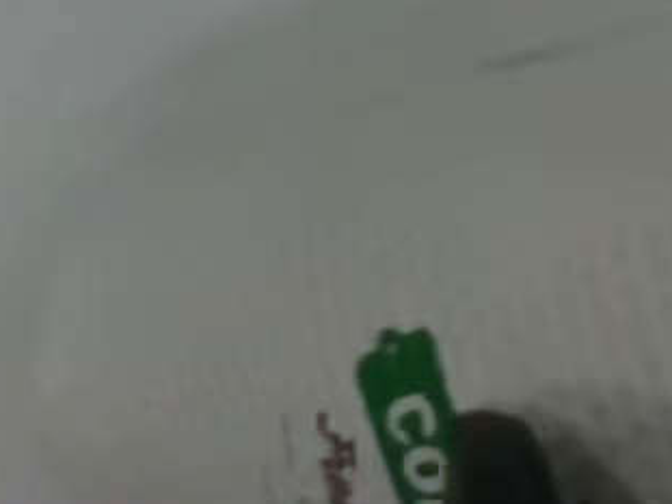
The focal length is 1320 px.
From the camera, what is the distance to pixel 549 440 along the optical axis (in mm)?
121

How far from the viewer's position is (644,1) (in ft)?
0.666

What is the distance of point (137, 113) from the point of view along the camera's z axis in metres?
0.237

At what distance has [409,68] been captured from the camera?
217 millimetres

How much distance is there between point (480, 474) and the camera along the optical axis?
11.1 centimetres

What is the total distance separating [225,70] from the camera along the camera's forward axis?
0.754 ft

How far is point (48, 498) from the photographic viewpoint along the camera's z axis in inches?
9.46

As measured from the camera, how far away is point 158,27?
0.236 meters

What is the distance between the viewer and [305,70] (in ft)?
0.734
